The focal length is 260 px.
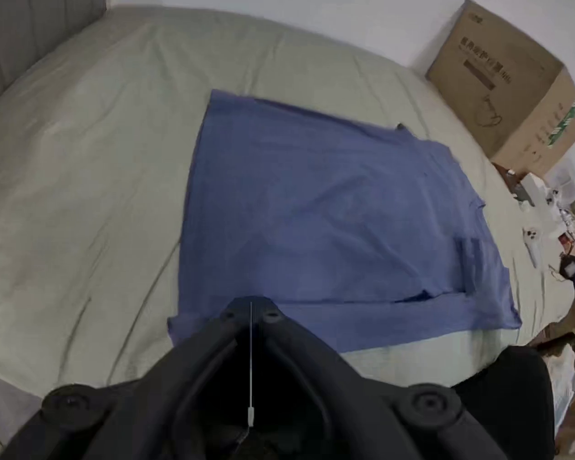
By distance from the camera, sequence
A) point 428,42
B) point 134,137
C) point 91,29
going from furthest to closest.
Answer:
1. point 428,42
2. point 91,29
3. point 134,137

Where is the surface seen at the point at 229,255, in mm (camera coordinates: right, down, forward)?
(-65, 30, 289)

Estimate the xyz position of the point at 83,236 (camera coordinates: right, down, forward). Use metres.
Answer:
(-0.231, 0.015, 0.236)

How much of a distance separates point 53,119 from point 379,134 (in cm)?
65.2

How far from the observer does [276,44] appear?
0.649 m

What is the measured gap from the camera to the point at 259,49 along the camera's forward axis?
59.6cm

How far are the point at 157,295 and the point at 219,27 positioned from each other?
807 mm

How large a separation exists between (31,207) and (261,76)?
51.9 cm

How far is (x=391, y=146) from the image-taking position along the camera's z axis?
529 millimetres

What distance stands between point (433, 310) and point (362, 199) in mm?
207

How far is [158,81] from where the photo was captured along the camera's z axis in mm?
402

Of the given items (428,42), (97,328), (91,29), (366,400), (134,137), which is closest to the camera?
(366,400)

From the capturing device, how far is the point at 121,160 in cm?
29.9

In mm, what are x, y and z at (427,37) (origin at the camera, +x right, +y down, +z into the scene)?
(710, -863, 883)

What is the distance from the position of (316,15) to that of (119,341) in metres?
1.179

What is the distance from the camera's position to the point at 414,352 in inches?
12.06

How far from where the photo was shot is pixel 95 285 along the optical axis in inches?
8.66

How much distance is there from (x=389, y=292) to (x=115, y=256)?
1.116ft

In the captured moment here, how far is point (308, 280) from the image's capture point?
30.6cm

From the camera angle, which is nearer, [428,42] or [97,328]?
[97,328]

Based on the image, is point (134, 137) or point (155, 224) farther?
point (134, 137)

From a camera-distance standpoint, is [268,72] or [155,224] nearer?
[155,224]

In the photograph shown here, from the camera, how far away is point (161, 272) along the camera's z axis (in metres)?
0.255
